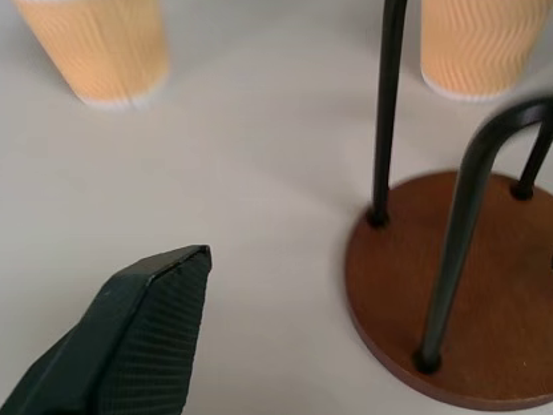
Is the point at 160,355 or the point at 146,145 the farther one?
the point at 146,145

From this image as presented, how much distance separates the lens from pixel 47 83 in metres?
0.314

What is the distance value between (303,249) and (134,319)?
0.505ft

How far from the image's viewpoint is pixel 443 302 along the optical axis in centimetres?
14.3

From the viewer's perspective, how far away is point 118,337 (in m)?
0.068

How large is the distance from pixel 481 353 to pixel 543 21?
0.530 ft

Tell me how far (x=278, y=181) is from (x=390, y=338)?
0.094 metres

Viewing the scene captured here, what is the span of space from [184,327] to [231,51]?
9.89 inches

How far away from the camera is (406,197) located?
0.222m

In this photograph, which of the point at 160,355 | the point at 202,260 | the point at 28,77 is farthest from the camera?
the point at 28,77

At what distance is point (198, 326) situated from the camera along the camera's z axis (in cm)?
9.8

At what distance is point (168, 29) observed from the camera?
334 mm

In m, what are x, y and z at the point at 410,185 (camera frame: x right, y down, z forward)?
(0.059, -0.010, 0.226)

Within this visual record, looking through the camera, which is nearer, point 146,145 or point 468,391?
point 468,391

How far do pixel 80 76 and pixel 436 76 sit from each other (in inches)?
7.22

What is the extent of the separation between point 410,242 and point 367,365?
0.053 m

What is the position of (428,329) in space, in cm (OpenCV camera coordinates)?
(4.7, 3.7, 15.6)

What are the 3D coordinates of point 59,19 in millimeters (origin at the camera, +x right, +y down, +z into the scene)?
(-98, -85, 248)

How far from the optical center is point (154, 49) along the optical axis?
11.08 inches

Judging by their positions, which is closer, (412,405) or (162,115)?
(412,405)

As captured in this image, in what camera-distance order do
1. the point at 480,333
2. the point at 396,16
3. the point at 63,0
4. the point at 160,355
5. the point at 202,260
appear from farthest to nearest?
the point at 63,0 → the point at 480,333 → the point at 396,16 → the point at 202,260 → the point at 160,355

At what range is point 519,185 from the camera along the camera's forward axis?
0.212 metres

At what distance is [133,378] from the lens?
69 millimetres
